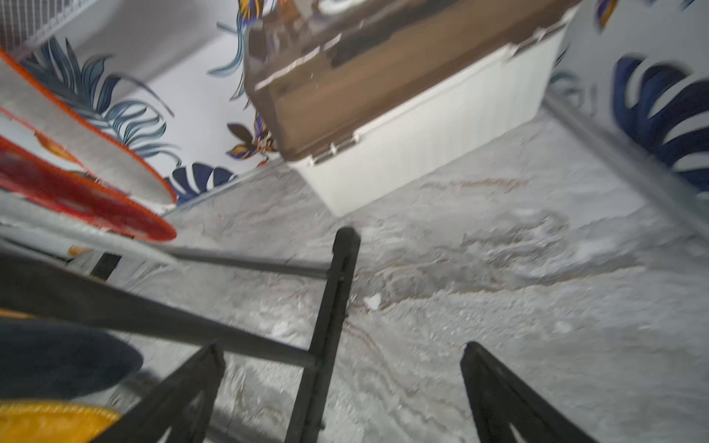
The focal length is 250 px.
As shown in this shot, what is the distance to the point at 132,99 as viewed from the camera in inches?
16.97

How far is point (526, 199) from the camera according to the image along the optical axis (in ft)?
0.961

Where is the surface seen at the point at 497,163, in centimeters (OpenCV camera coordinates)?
(20.6, -6.6, 33.1)

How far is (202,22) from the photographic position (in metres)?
0.368

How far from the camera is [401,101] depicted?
9.96 inches

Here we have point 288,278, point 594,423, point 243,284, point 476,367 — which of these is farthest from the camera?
point 243,284

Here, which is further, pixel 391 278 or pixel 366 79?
pixel 391 278

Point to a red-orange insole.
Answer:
(76,200)

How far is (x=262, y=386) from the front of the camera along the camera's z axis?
0.975 ft

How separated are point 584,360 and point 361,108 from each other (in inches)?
11.31

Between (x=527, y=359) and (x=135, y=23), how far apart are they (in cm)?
61.7

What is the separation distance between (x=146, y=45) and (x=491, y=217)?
1.786 ft

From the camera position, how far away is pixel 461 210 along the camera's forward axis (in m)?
0.316

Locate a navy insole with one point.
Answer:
(58, 360)

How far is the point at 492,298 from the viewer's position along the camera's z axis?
25.5cm

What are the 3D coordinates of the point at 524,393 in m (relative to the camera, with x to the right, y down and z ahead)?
(0.053, 0.048, 0.072)

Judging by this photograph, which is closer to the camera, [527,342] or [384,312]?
[527,342]

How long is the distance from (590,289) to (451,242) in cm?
12.7

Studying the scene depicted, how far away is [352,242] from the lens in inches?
13.31
